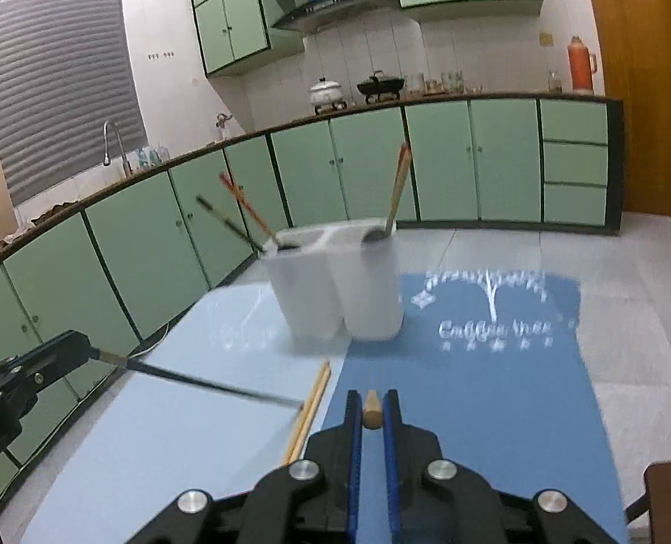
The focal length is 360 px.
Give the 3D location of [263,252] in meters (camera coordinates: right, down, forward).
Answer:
(-0.081, -0.023, 0.399)

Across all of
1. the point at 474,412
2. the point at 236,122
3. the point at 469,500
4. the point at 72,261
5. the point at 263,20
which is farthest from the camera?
the point at 236,122

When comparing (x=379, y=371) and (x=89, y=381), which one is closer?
(x=379, y=371)

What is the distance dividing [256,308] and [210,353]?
11.2 centimetres

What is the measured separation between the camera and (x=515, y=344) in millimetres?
343

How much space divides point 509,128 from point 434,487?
76.44 inches

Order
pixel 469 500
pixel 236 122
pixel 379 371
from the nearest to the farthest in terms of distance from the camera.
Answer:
pixel 469 500 < pixel 379 371 < pixel 236 122

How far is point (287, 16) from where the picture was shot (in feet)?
6.168

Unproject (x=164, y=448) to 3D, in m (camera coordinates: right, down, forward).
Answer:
(-0.190, 0.182, 0.317)

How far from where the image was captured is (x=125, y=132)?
1873mm

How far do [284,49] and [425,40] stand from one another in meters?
0.987

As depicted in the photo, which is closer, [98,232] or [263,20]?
[98,232]

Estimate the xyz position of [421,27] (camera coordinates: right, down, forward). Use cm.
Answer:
(51.6, -169.0, 195.5)

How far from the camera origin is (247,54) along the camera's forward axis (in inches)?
84.61

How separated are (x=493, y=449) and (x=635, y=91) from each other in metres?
2.534

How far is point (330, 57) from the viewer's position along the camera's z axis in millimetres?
2340

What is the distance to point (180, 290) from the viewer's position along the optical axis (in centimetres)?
170.5

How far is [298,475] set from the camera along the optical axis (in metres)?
0.073

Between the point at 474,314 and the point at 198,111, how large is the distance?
8.700ft

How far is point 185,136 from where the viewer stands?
2303 mm

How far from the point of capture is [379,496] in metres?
0.231

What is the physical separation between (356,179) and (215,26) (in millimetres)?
1687

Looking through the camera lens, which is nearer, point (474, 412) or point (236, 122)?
point (474, 412)
